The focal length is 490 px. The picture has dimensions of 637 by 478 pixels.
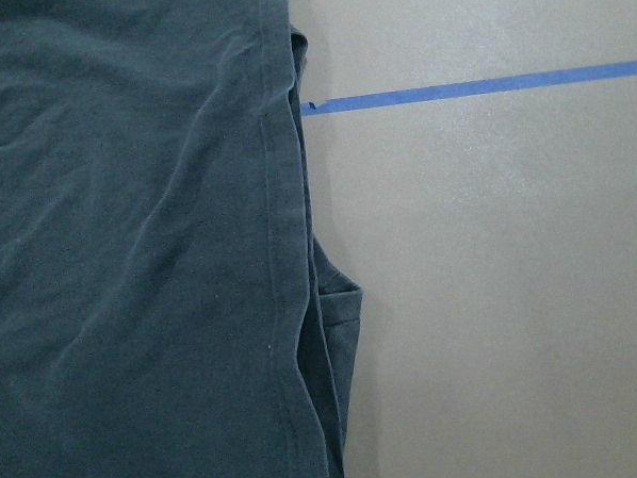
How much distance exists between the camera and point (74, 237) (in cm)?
30.5

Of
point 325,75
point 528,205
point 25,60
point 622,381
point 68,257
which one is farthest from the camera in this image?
point 25,60

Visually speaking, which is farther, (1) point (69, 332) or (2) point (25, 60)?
(2) point (25, 60)

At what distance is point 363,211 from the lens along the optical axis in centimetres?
28.8

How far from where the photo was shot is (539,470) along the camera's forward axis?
230 mm

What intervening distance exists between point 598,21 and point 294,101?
20.1 cm

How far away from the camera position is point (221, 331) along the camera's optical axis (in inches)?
10.68

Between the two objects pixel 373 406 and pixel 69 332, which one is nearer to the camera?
pixel 373 406

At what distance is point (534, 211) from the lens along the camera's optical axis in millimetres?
273

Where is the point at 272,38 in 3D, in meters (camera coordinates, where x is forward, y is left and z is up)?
(0.324, 0.031, 0.133)

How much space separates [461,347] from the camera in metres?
0.254

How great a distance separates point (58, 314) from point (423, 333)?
208 mm

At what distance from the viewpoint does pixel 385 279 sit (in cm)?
27.2

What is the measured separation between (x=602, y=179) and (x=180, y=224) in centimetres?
24.4

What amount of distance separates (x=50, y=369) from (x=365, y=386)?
0.175m

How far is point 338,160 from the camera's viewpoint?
0.991 ft

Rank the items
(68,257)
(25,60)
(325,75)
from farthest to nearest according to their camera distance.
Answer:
(25,60) → (325,75) → (68,257)

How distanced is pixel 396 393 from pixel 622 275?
133mm

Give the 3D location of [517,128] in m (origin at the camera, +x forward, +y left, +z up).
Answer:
(0.291, -0.119, 0.066)

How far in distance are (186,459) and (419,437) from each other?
0.117m

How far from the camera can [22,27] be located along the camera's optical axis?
0.374 m

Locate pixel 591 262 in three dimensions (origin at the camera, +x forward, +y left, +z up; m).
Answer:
(0.259, -0.145, -0.012)
